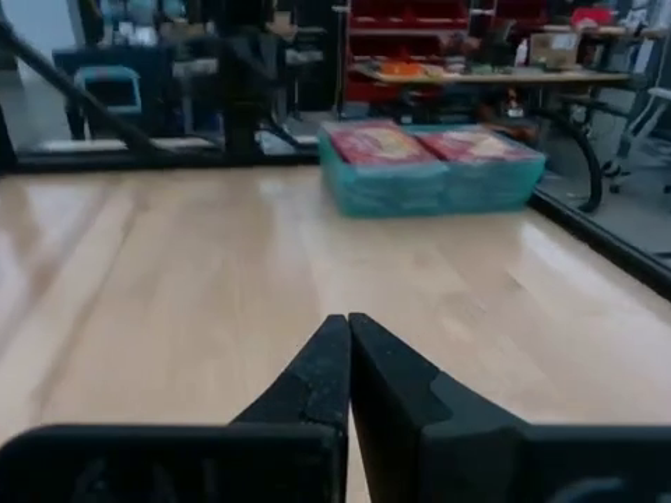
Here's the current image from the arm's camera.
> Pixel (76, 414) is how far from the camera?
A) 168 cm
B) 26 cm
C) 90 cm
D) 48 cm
B
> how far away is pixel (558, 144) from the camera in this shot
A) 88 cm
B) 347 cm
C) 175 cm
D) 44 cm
B
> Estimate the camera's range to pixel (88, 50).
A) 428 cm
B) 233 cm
B
